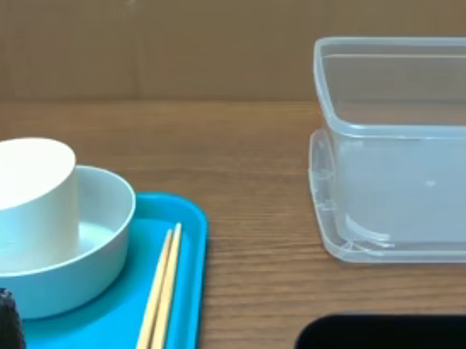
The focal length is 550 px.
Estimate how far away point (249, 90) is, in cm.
64.1
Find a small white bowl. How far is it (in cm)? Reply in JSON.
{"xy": [55, 288], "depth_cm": 32.2}
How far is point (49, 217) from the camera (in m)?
0.314
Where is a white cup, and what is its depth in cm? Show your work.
Position in the image: (2, 190)
Opposite edges: (1, 140), (7, 271)
Size in pixels = √((7 − 1)² + (271 − 140)²) = 131 px
Physical size ≈ 8.0 cm
Distance from the camera = focal length × physical size / size in pixels = 550 × 8.0 / 131 = 33.6 cm
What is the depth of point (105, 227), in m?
0.397
